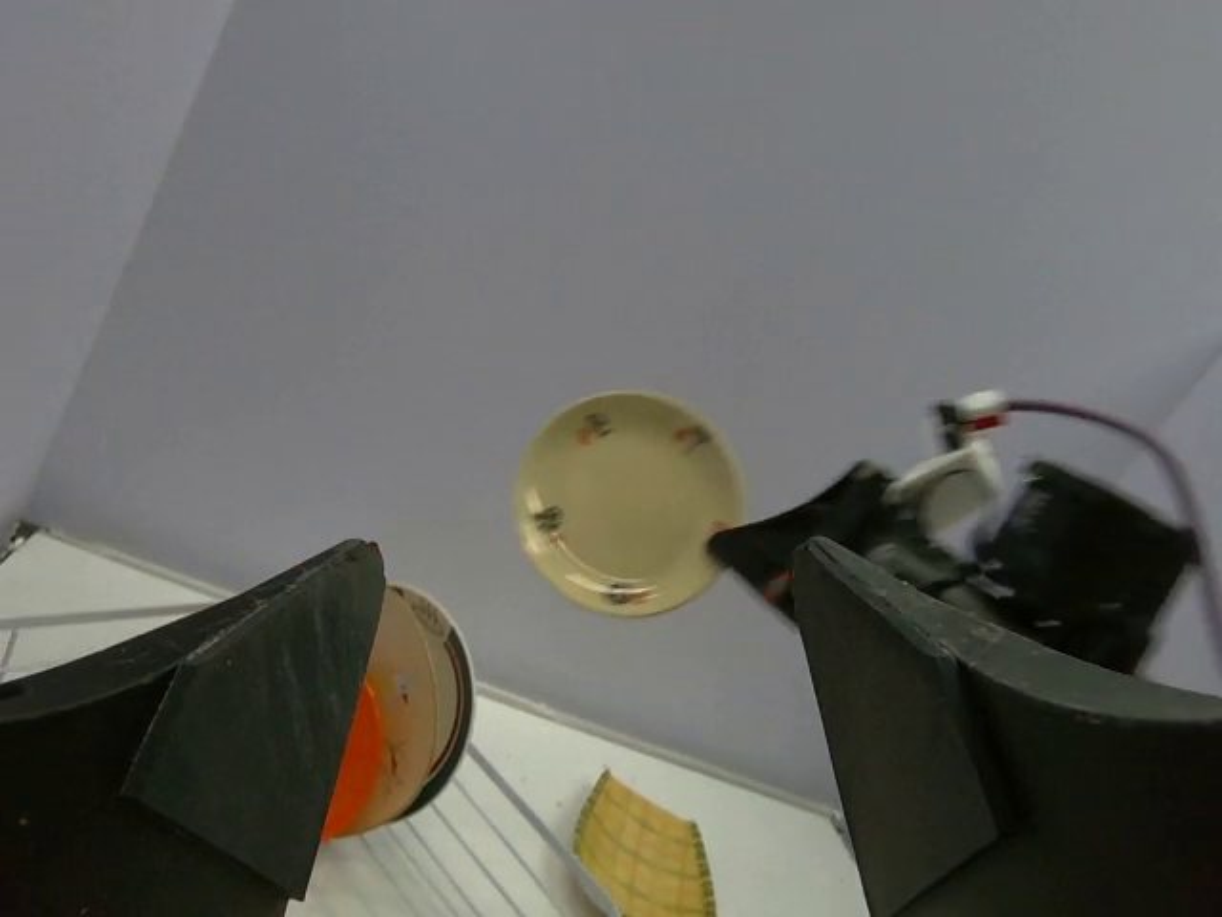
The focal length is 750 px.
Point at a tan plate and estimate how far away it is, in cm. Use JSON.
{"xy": [631, 482], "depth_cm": 49.9}
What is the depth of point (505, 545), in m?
0.89
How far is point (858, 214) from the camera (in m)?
0.81
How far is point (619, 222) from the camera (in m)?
0.77
